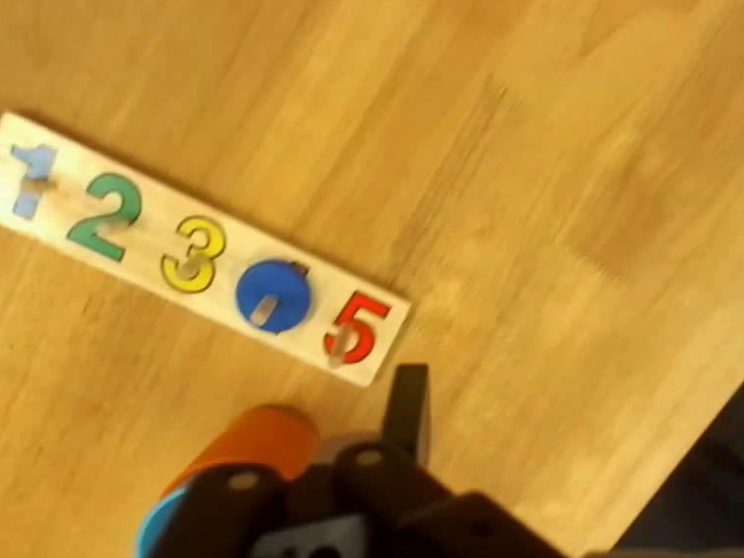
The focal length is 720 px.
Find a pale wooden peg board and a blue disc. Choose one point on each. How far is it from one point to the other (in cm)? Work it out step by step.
Pale wooden peg board: pixel (190, 250), depth: about 36.7 cm
Blue disc: pixel (273, 296), depth: about 36.6 cm
Gap in the image plane: about 4.9 cm
Depth gap = 36.7 - 36.6 = 0.1 cm
Total distance = sqrt(gap in the image plane^2 + depth gap^2) = sqrt(4.9^2 + 0.1^2) = 4.9 cm
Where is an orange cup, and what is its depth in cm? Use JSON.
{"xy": [263, 441], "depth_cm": 35.6}
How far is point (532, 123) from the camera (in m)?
0.369
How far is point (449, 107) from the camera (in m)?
0.364
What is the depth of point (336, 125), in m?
0.362
